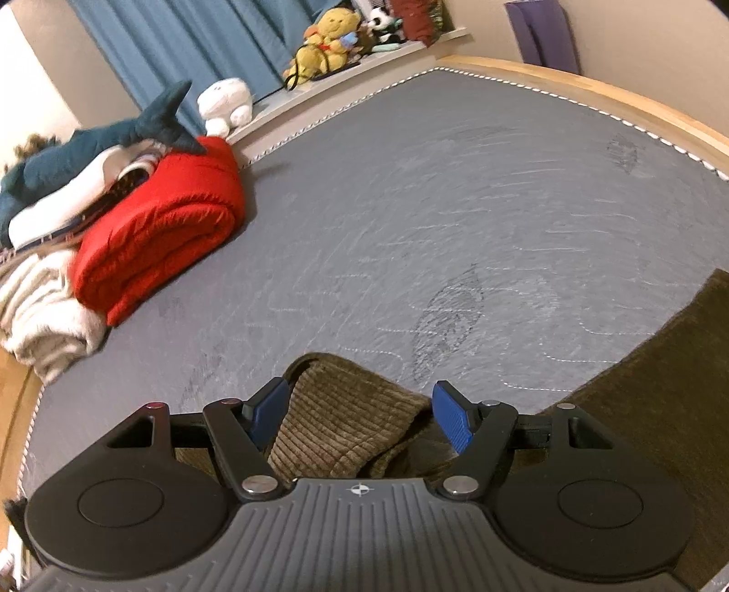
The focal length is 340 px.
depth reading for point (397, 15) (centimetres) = 109.4
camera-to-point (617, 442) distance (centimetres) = 6.2
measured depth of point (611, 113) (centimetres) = 48.8
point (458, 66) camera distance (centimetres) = 102.2
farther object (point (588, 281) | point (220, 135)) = point (220, 135)
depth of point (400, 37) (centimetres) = 117.4
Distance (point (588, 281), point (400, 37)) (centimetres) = 143.5
